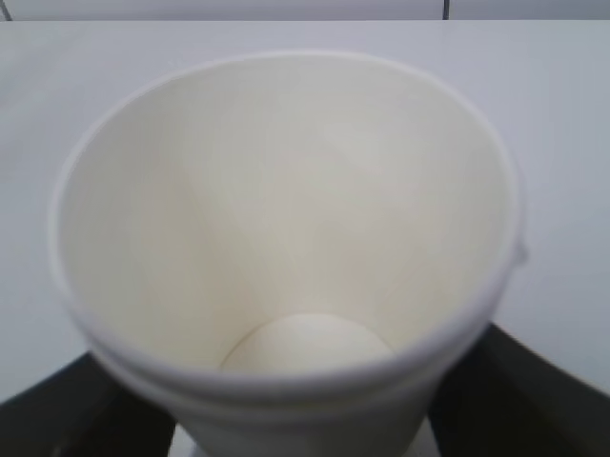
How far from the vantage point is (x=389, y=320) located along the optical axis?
0.14 metres

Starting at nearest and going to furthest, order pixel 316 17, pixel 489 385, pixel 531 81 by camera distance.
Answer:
1. pixel 489 385
2. pixel 531 81
3. pixel 316 17

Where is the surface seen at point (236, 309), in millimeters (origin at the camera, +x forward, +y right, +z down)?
(142, -21, 30)

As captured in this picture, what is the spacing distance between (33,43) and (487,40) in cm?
35.3

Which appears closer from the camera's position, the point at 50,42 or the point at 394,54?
the point at 394,54

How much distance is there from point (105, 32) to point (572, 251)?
0.38 m

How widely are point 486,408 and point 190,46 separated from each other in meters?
0.33

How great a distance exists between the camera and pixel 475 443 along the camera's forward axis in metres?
0.09

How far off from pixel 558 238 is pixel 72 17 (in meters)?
0.44

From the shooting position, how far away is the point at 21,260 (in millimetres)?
198

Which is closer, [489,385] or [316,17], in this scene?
[489,385]

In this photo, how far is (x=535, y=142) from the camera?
218 millimetres

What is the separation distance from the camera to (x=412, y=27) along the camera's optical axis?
331mm

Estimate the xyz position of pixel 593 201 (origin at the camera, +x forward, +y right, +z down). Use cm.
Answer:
(18.5, 11.2, -0.4)

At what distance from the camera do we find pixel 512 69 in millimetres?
271

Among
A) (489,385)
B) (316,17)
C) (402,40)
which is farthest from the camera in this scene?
(316,17)

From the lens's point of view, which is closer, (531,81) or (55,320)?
(55,320)

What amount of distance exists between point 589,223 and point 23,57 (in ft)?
1.31

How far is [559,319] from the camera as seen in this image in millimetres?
149

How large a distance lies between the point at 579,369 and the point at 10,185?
0.26 metres

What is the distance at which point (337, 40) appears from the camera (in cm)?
32.7

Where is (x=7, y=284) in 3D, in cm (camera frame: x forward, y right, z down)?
(18.9, -12.0, 2.9)

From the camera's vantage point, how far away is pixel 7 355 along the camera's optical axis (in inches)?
6.41
